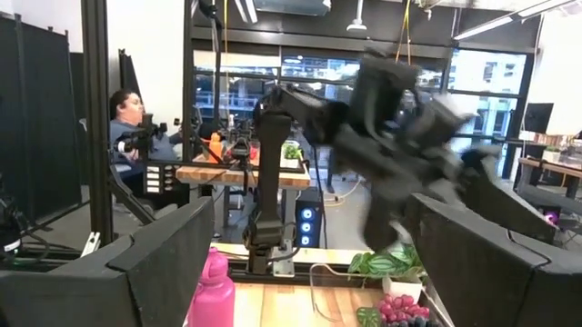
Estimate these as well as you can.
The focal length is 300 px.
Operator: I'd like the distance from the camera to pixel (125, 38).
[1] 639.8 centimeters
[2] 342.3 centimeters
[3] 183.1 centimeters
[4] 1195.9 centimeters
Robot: [2]
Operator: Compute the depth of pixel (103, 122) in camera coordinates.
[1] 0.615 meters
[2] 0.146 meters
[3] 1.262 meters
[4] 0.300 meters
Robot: [1]
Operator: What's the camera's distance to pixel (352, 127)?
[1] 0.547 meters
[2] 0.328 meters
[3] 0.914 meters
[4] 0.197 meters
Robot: [2]
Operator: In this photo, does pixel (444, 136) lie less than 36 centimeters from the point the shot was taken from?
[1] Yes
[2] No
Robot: [1]
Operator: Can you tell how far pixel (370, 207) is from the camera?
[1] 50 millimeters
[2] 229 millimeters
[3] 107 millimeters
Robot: [2]
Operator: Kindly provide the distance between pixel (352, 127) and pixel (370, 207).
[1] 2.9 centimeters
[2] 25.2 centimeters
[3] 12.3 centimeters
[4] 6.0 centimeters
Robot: [3]
